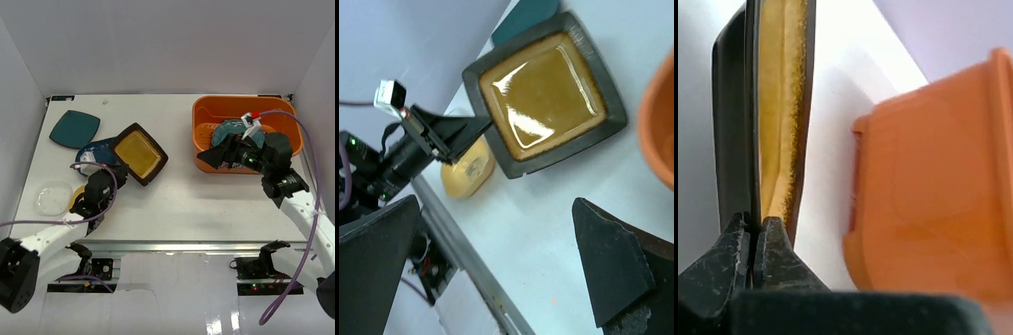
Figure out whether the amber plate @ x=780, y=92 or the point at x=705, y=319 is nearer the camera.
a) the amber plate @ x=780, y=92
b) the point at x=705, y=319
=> b
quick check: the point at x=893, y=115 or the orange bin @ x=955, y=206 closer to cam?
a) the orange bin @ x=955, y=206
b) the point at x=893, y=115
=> a
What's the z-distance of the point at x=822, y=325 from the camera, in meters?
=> 0.033 m
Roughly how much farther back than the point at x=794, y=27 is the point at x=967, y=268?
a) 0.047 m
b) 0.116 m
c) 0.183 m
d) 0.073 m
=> b
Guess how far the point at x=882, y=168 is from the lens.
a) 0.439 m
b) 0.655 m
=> a
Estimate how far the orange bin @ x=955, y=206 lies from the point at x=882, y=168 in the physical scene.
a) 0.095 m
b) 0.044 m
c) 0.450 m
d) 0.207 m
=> a
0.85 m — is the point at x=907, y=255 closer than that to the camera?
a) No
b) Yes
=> b
